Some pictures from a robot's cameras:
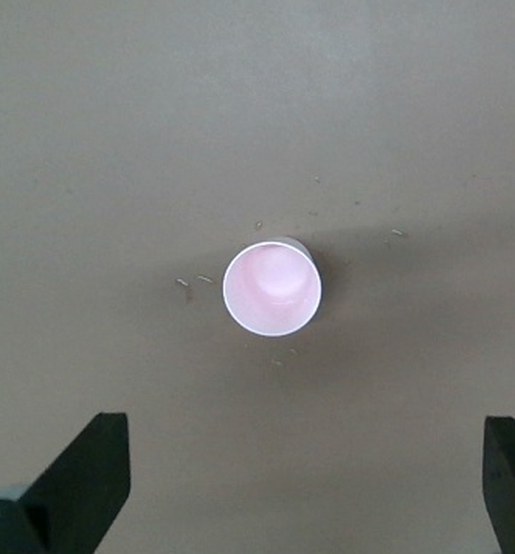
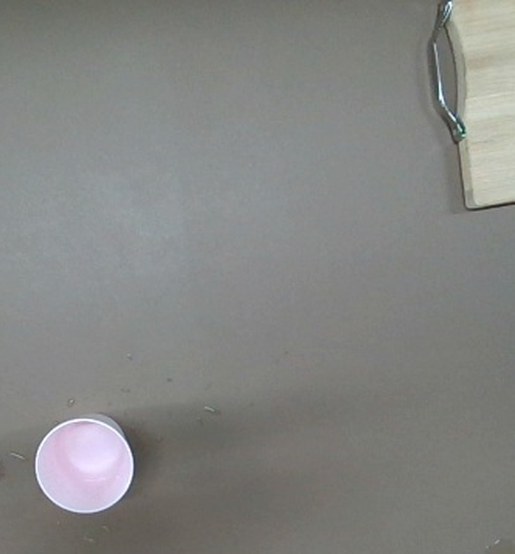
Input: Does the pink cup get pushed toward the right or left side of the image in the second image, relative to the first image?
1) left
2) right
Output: 1)
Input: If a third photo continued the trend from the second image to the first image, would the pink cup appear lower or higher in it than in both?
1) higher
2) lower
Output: 1)
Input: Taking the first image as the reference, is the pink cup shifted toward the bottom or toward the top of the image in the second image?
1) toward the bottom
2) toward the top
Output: 1)
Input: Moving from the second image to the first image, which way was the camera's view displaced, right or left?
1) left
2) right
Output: 1)
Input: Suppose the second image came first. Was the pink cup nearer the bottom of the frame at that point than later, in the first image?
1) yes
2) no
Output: 1)
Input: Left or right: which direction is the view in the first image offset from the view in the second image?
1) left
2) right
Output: 1)
